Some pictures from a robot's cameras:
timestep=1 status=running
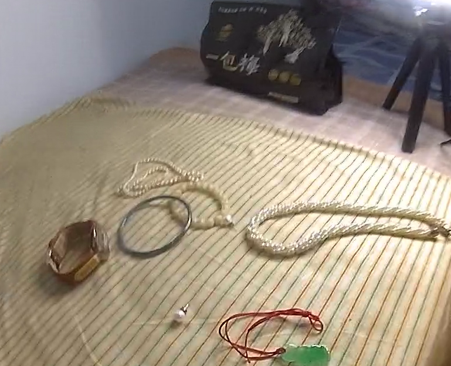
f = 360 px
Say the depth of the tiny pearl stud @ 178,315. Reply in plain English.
Estimated at 9.2 in.
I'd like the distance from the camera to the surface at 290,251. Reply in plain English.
It's roughly 10.6 in from the lens.
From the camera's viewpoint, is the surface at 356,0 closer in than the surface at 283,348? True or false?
False.
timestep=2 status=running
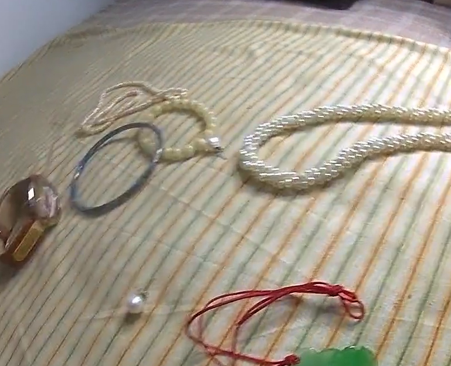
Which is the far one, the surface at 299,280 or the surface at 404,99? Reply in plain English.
The surface at 404,99 is the more distant one.
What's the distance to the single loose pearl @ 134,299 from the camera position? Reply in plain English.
That's 6.0 in.
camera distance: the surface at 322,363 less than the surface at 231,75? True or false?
True.
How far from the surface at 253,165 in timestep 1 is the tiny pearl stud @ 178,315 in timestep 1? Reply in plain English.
~7.6 in
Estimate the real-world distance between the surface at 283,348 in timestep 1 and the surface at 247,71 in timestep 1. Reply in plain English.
Roughly 16.8 in.
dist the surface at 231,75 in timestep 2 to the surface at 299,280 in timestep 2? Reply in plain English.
They're about 7.1 in apart.
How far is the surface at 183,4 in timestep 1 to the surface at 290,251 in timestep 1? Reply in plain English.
It comes to 27.6 in.
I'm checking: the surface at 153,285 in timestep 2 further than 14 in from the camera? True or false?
False.
